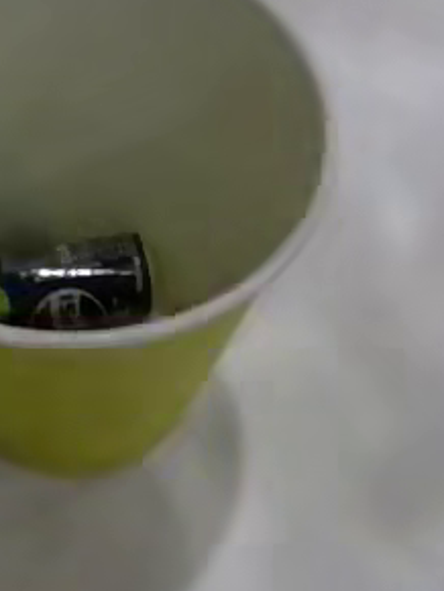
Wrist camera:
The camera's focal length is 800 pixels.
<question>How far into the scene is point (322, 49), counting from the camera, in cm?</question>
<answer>Maybe 67.2 cm.</answer>
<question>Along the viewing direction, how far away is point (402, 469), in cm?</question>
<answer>The depth is 50.0 cm.</answer>
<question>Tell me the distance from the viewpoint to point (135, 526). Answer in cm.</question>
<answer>45.7 cm or so.</answer>
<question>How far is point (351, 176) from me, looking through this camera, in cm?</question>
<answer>I'd say 61.0 cm.</answer>
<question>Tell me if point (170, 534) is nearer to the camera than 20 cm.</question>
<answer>no</answer>
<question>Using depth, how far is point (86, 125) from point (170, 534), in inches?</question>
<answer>Roughly 9.4 in in a straight line.</answer>
